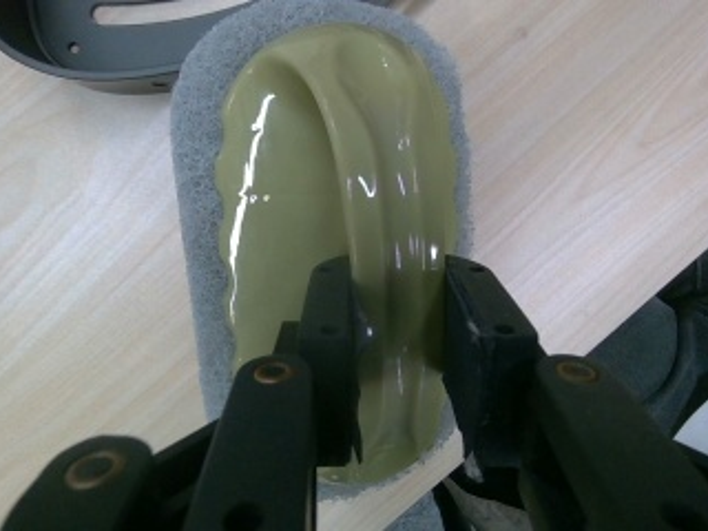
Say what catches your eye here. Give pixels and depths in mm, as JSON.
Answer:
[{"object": "table", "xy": [16, 275], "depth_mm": 211}, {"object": "dark grey corner shelf", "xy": [80, 49], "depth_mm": 193}]

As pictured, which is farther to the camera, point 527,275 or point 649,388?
point 649,388

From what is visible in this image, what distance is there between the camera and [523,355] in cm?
7.6

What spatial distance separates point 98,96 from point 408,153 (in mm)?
164

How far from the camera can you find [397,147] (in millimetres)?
97

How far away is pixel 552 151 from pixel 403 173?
163 millimetres

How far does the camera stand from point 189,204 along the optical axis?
0.121 m

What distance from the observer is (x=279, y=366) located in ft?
0.237

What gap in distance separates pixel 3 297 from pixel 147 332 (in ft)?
0.208

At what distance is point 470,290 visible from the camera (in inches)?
3.55

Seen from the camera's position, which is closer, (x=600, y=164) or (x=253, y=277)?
(x=253, y=277)

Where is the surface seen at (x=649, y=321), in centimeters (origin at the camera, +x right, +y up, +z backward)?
(23.2, -4.4, -37.6)

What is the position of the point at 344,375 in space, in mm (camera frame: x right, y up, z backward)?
(-2, -17, -74)

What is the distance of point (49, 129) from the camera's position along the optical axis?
200 mm

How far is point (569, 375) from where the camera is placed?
0.232 feet

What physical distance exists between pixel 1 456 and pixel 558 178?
0.992 feet

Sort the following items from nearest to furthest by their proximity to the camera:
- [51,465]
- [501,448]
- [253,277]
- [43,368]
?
[51,465], [501,448], [253,277], [43,368]

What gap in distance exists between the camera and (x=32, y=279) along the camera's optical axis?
8.37 inches
